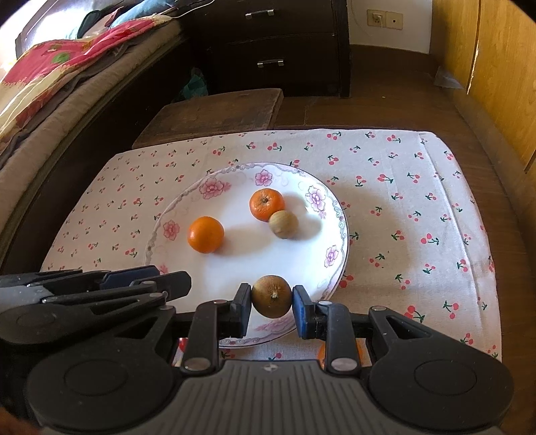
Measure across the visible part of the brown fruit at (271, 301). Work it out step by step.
True size ≈ 2.4 cm
Opposite edges: (271, 275), (271, 318)
Apparent size = 318 - 275 = 43 px
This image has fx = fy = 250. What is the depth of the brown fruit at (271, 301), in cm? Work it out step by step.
Distance = focal length × true size / apparent size = 250 × 2.4 / 43 = 14.0 cm
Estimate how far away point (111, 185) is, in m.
0.359
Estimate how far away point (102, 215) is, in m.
0.317
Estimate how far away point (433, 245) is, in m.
0.202
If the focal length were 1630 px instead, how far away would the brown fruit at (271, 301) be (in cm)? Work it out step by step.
Distance = focal length × true size / apparent size = 1630 × 2.4 / 43 = 91.0 cm
